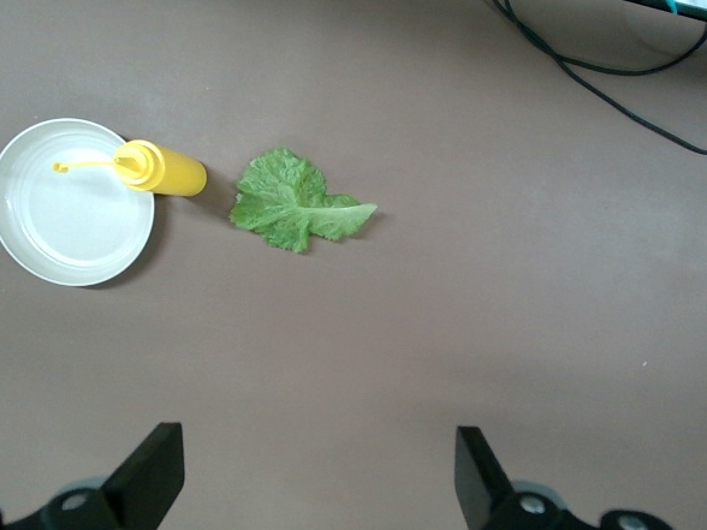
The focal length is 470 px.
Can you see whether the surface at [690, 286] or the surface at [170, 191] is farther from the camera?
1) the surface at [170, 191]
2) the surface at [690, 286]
2)
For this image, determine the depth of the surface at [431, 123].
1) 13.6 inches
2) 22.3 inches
2)
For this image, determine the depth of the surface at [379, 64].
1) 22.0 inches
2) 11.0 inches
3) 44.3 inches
1)
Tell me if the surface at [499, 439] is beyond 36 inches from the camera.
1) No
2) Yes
1)
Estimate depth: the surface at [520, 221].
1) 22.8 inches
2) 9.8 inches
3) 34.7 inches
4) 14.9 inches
1)
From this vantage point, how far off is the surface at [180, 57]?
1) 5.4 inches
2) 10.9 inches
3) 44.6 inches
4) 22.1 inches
4)
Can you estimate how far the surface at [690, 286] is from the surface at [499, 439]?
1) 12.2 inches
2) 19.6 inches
1)
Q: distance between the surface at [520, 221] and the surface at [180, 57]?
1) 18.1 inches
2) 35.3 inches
1)
